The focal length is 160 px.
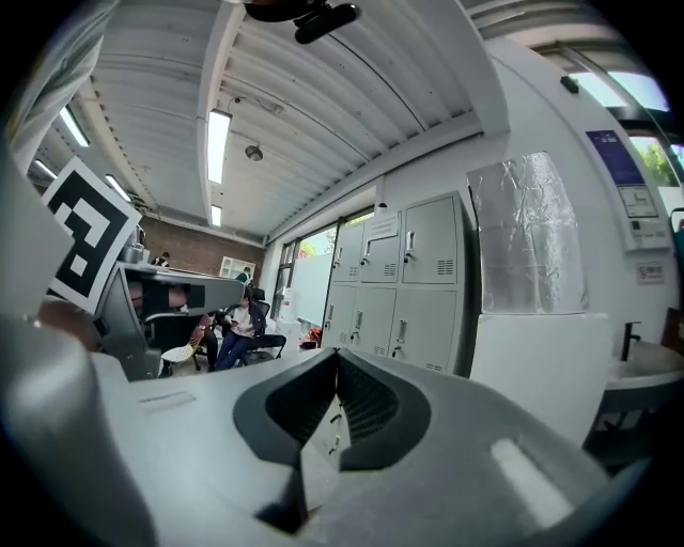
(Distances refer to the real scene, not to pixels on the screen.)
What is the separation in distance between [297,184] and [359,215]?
1.07 metres

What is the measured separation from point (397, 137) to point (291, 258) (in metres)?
3.39

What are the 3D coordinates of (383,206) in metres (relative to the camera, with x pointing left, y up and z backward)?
(-0.288, 0.427, -1.015)

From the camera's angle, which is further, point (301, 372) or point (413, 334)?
point (413, 334)

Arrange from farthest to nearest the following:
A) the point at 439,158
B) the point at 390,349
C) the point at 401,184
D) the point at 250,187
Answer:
the point at 250,187 > the point at 401,184 > the point at 439,158 > the point at 390,349

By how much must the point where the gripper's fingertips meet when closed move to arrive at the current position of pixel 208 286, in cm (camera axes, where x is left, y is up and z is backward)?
(9.7, 4.0, -0.2)

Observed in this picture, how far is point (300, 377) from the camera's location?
0.07 m

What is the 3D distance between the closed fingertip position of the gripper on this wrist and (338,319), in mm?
1010

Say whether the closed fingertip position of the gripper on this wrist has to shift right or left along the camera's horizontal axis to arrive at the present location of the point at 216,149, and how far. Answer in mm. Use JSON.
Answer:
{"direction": "left", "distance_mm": 1247}

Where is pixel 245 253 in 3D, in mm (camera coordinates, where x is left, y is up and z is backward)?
(2786, 502, -4364)

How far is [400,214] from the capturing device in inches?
33.79

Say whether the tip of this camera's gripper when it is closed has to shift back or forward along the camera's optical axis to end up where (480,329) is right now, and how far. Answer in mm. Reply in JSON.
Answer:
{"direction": "forward", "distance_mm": 318}

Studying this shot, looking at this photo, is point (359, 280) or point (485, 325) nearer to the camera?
point (485, 325)

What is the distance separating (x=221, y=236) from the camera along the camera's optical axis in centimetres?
399.3

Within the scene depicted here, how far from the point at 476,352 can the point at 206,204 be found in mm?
4161

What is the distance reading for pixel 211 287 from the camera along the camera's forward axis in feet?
0.36

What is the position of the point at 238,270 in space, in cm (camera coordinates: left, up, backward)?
(290.1, -0.2, -421.4)

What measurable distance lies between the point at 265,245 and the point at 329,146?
375.4cm

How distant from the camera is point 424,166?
1248mm

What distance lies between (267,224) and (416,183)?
3674mm

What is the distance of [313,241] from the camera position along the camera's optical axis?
130.74 inches

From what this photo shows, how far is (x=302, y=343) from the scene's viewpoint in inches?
85.58

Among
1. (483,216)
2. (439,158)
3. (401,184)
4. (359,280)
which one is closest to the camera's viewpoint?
(483,216)

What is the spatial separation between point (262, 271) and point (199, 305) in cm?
500.7

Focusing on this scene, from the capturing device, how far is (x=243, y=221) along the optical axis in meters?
3.75

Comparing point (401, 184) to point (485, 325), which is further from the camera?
point (401, 184)

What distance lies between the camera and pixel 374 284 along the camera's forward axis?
2.959 ft
